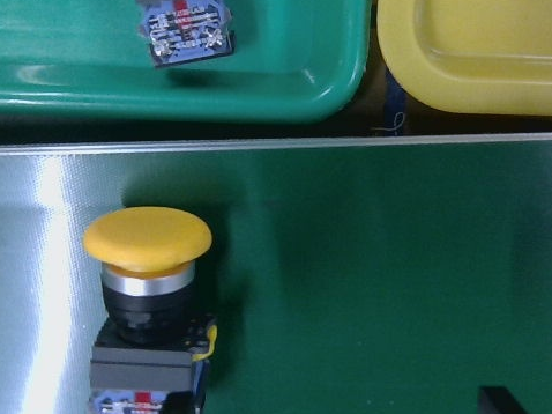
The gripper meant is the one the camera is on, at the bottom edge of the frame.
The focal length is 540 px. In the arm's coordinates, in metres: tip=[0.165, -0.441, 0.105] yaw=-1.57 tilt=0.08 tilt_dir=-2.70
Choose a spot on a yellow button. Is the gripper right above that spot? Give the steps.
Yellow button: at (139, 239)
Spot straight below the gripper: (322, 347)
Error right in the image ~ -0.058 m
Error up in the image ~ 0.049 m
Image right, in the arm's axes = (cos(yaw), sin(yaw)) = (cos(-1.57), sin(-1.57)) = (0.001, -1.000)
Image up, in the arm's axes = (-sin(yaw), cos(yaw)) = (1.000, 0.001)
Move = error right * image right + error up * image up = -0.058 * (0.001, -1.000) + 0.049 * (1.000, 0.001) = (0.049, 0.058) m
Goal = tip + move = (0.165, -0.441) + (0.049, 0.058) = (0.214, -0.383) m
Length of the move = sqrt(0.049**2 + 0.058**2) = 0.076 m
Lined up (within 0.02 m)? 0.076 >= 0.02, so no
